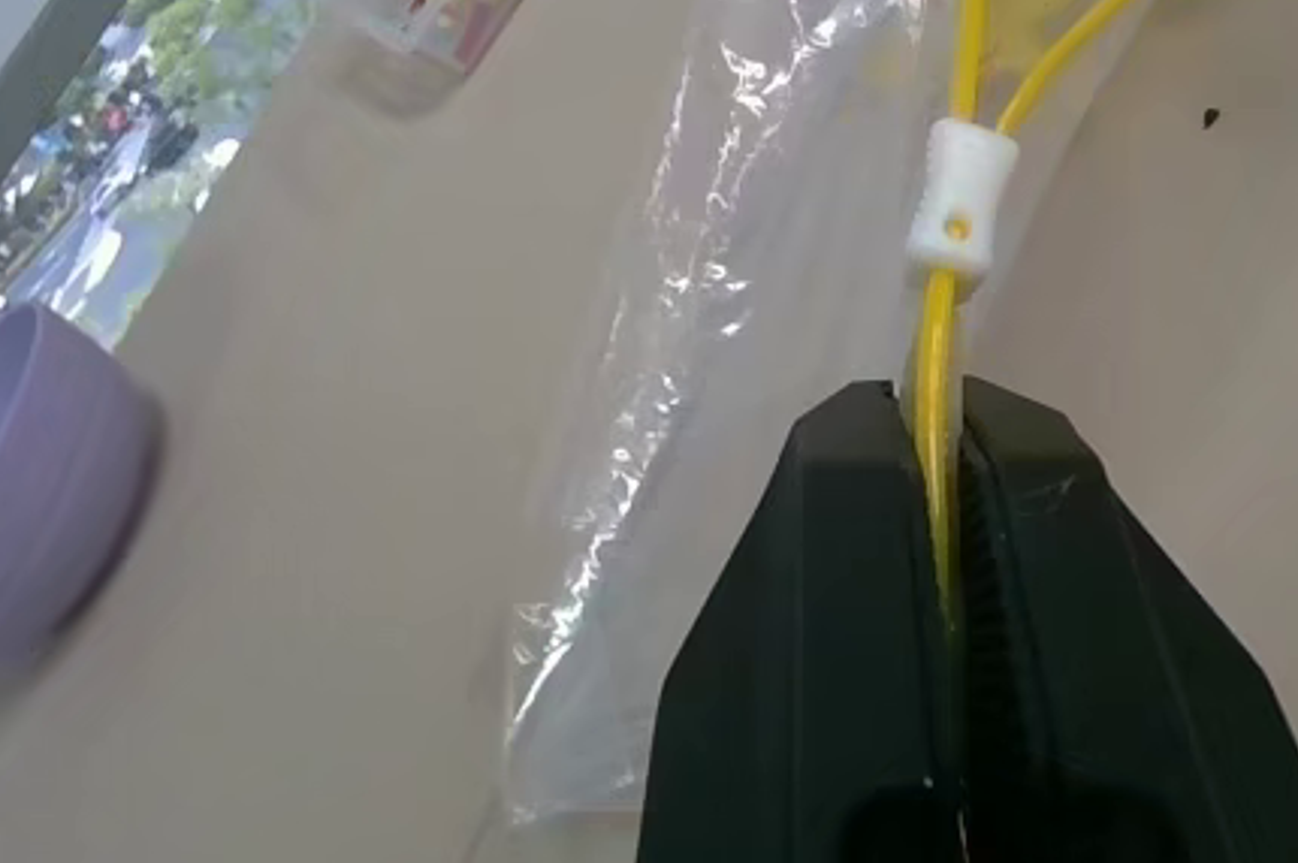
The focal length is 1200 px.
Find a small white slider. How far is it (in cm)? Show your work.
Location: (967, 164)
Edges: (944, 270), (977, 129)
Apparent span = sqrt((977 - 944)**2 + (270 - 129)**2) = 145 px
Actual span ~ 1.1 cm
Distance from the camera = focal length * actual span / apparent span = 1200 * 1.1 / 145 = 9.1 cm
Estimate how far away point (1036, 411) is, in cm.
8.4
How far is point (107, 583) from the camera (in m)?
0.358
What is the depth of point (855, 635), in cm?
6.6
